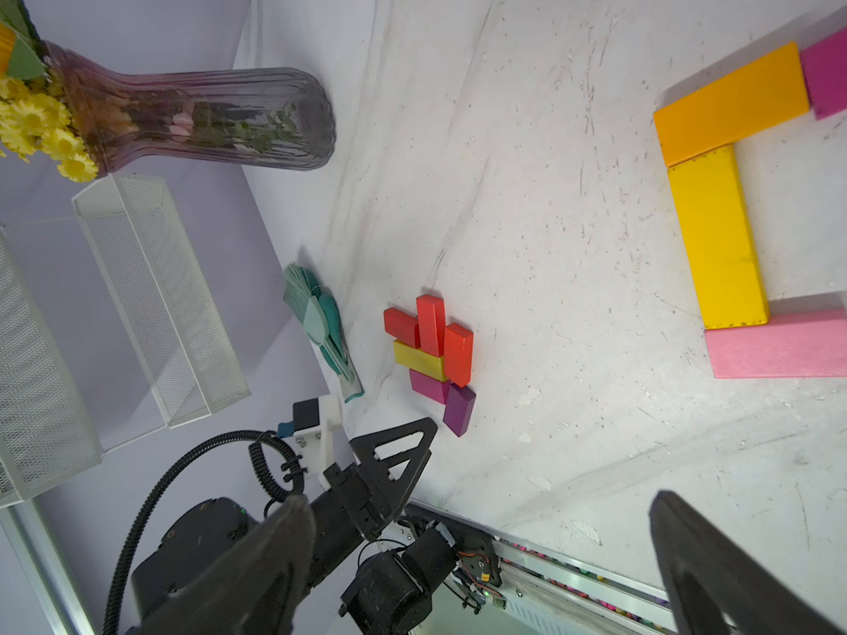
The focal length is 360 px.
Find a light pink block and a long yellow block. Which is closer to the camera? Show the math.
Light pink block: at (800, 345), depth ≈ 18.2 cm
Long yellow block: at (412, 358), depth ≈ 43.4 cm
Comparison: 18.2 < 43.4
Closer: light pink block
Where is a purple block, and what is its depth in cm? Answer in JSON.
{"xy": [461, 395], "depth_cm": 38.9}
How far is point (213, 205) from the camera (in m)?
0.646
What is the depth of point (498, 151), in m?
0.285
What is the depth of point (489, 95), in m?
0.276
